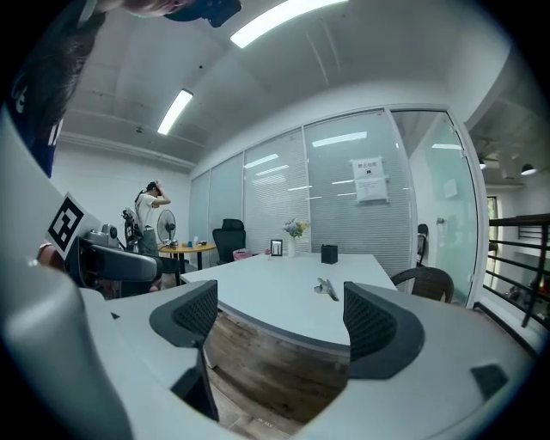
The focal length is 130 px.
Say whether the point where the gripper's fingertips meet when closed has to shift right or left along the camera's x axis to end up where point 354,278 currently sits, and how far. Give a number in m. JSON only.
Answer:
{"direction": "right", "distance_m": 0.386}

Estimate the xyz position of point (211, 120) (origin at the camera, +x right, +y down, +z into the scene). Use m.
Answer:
(-1.549, -2.407, 2.493)

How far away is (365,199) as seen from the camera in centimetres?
116.0

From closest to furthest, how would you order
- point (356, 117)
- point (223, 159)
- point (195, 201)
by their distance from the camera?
point (356, 117)
point (223, 159)
point (195, 201)

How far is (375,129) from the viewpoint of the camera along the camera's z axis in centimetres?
106.7

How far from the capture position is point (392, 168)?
1.01m

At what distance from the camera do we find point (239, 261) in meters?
0.96

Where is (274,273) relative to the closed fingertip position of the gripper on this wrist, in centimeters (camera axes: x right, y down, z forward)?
(-0.2, 24.8, 59.5)

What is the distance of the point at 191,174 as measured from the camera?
3278 mm

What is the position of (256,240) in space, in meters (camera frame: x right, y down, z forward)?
(-0.284, 0.288, 1.859)

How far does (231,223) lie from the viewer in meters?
1.73

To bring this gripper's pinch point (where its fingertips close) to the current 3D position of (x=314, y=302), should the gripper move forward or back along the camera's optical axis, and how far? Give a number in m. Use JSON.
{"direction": "forward", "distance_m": 0.285}

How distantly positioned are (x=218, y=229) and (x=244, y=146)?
1537 mm

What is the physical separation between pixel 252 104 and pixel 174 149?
247.1cm

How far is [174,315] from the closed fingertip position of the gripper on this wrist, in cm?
7.6

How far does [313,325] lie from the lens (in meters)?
0.28

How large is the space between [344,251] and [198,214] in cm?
305.2

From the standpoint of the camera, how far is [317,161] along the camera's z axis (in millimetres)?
1435

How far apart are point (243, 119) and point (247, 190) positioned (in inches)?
62.24

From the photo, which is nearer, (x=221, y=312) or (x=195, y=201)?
(x=221, y=312)

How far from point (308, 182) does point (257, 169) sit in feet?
2.82

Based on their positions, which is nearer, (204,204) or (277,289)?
(277,289)

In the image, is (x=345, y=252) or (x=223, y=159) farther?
(x=223, y=159)

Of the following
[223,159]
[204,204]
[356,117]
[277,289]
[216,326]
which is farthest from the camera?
[204,204]

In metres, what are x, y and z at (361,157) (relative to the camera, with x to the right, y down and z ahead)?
(0.916, -0.675, 1.173)

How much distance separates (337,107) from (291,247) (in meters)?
1.83

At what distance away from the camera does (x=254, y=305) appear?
15.22 inches
